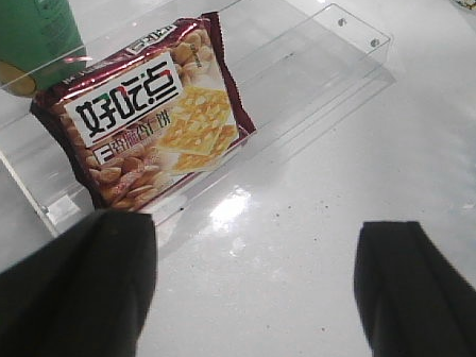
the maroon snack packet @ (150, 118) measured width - 5.4 inches
